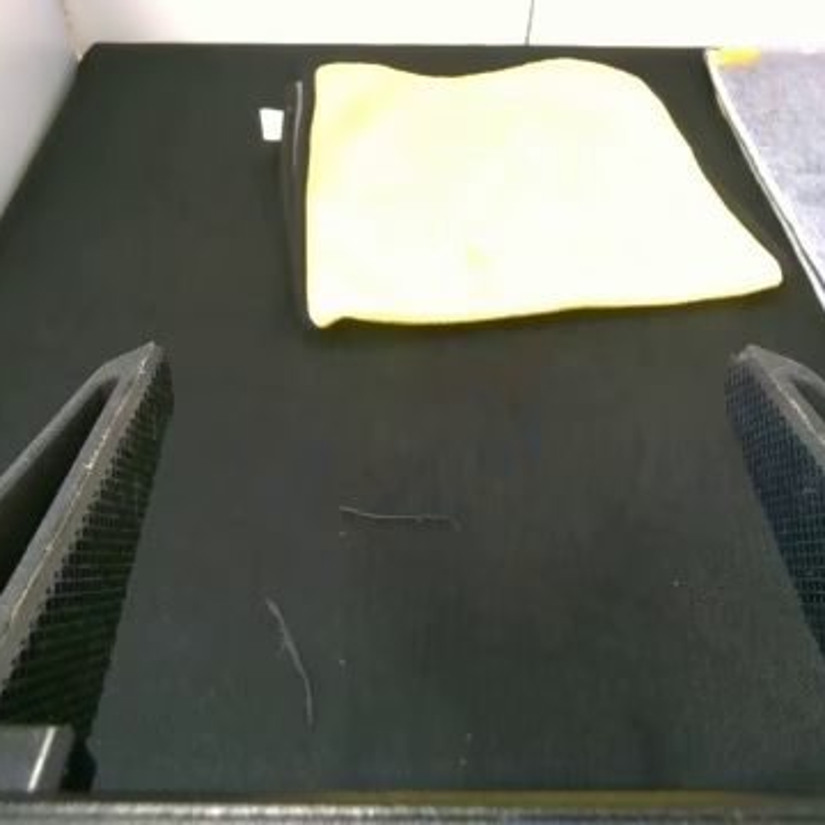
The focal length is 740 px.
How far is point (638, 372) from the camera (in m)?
0.41
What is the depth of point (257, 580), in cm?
32.4
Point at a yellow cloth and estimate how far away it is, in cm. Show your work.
Position in the image: (514, 198)
Edges: (306, 195), (709, 187)
Apparent span = √((709 − 306)² + (195 − 187)²) = 403 px
Real span ≈ 28.5 cm
Distance = focal length × real span ÷ apparent span = 740 × 28.5 ÷ 403 = 52.3 cm
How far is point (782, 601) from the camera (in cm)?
32.4
